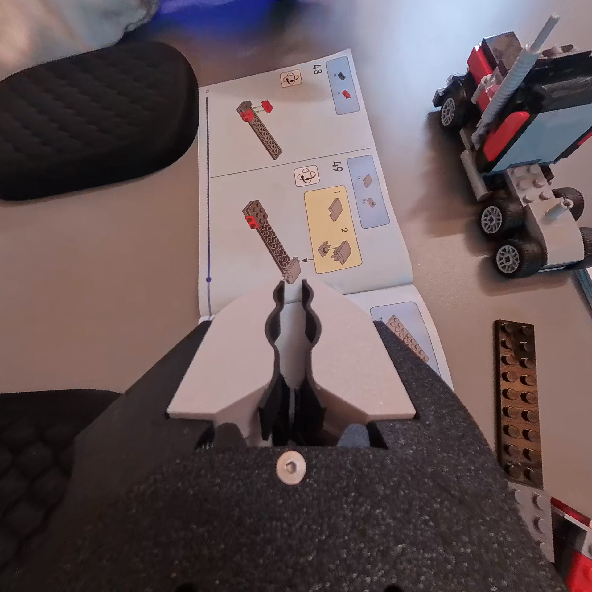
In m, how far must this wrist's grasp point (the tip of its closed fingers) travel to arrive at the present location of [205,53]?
0.232

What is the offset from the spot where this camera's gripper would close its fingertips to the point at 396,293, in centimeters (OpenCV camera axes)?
(5.9, 0.7, -0.4)

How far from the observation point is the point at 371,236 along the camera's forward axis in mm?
152

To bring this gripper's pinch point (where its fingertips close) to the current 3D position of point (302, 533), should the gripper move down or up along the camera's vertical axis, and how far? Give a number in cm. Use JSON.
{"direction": "down", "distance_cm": 4.8}

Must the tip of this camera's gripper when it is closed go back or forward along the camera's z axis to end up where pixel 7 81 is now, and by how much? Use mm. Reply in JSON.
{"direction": "forward", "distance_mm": 63}

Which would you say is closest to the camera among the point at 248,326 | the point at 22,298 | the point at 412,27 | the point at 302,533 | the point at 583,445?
the point at 302,533

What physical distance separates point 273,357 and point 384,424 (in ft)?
0.119

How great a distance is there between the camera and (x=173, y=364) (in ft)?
0.251

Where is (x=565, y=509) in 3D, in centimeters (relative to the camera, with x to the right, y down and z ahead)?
(10.9, 8.6, 10.1)

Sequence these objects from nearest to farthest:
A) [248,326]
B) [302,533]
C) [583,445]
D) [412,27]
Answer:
[302,533]
[248,326]
[583,445]
[412,27]

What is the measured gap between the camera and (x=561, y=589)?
0.130 feet

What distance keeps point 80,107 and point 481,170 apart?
0.913ft

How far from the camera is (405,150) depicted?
0.551ft

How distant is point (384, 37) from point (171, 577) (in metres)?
0.311

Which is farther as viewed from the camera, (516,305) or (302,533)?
(516,305)

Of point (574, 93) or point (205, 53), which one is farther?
point (205, 53)

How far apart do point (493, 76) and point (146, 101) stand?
219 millimetres

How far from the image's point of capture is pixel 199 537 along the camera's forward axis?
41mm

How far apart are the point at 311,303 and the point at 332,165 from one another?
0.116 m

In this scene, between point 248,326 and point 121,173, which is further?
point 121,173

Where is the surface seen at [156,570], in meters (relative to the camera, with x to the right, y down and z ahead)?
(-0.021, 0.042, 0.038)

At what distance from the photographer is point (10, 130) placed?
188 mm

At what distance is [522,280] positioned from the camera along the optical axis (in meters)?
0.135

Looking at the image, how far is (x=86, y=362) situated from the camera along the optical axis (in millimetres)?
150

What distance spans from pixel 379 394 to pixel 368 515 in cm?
3.0

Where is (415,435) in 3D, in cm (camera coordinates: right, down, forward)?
(2.9, 3.4, 6.0)

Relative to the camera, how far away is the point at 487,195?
0.142 m
